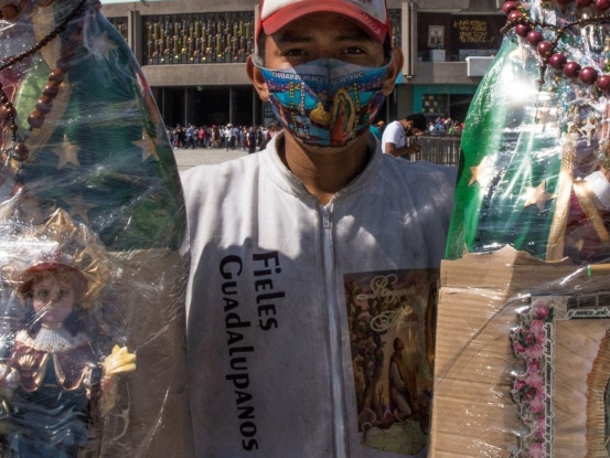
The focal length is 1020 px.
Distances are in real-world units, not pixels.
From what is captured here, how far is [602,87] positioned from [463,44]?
4330 centimetres

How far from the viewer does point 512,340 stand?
2.37 metres

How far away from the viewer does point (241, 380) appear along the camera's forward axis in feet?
8.87

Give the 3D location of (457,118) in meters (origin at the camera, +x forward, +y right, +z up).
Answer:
(42.23, 6.35, 4.60)

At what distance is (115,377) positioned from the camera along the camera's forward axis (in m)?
2.36

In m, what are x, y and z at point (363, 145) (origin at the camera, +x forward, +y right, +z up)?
(2.85, 0.16, 0.24)

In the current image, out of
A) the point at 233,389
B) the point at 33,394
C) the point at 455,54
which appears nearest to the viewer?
the point at 33,394

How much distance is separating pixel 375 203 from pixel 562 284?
0.60m

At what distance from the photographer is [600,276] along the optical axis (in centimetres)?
233

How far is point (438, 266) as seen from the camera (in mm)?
2729

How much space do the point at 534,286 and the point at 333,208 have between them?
615 millimetres

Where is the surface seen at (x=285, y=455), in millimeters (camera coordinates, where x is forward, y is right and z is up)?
(2685, -50, -584)

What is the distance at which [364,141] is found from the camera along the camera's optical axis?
9.39 ft

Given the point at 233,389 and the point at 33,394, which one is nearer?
the point at 33,394

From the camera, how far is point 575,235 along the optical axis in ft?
7.74

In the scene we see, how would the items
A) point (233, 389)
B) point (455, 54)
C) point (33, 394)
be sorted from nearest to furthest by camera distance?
point (33, 394)
point (233, 389)
point (455, 54)

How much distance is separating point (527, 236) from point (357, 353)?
567 mm

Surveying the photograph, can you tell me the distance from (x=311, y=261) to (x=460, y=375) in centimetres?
51

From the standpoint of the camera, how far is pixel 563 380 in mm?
2375

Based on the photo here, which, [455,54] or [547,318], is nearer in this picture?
[547,318]

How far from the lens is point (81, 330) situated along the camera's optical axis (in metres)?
2.34

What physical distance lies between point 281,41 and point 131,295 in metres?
0.78
